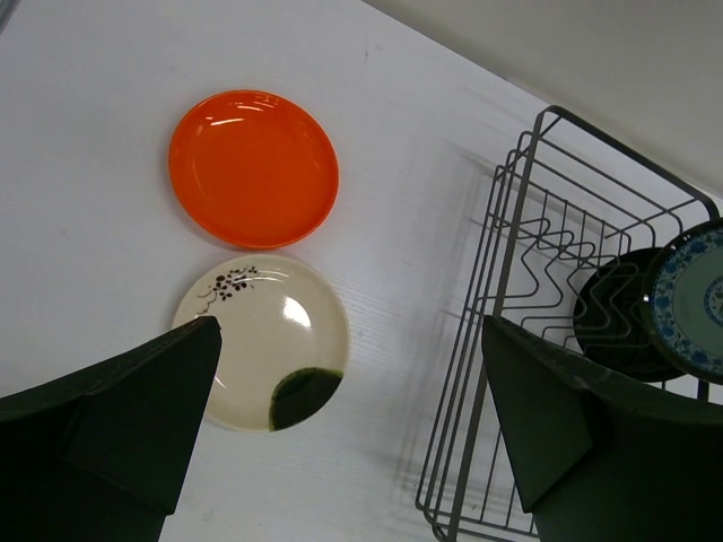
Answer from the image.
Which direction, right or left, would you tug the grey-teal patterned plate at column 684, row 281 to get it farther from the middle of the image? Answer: Right
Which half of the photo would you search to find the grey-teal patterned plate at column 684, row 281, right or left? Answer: Right
